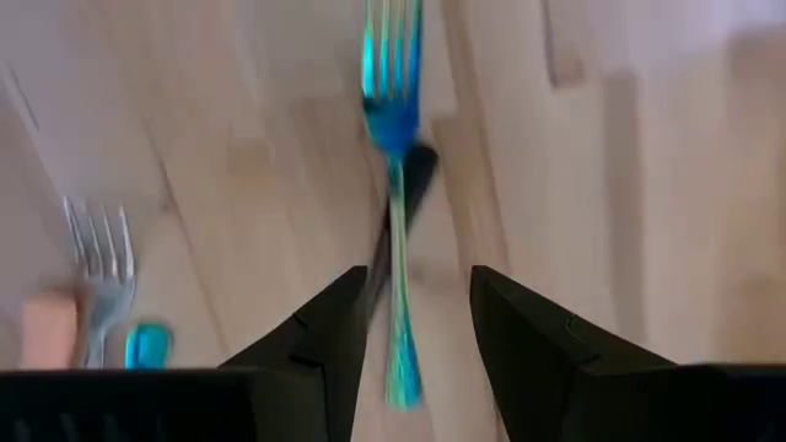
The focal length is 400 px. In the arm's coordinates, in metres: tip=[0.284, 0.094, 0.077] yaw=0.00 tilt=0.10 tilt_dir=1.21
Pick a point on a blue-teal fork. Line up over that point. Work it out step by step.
Blue-teal fork: at (396, 209)
Spot straight below the gripper: (407, 212)
Gap right in the image ≈ -0.005 m
Gap up in the image ≈ 0.001 m
Image right, in the arm's axes = (cos(yaw), sin(yaw)) = (cos(0.00), sin(0.00)) = (1.000, 0.000)
Image up, in the arm's axes = (-sin(yaw), cos(yaw)) = (0.000, 1.000)
Move = gap right × image right + gap up × image up = -0.005 × (1.000, 0.000) + 0.001 × (0.000, 1.000) = (-0.005, 0.001) m
New position = tip + move = (0.284, 0.094) + (-0.005, 0.001) = (0.279, 0.095) m
Distance to move = √((-0.005)² + 0.001²) = 0.005 m
Lined up already (within 0.02 m)? 0.005 < 0.02, so yes
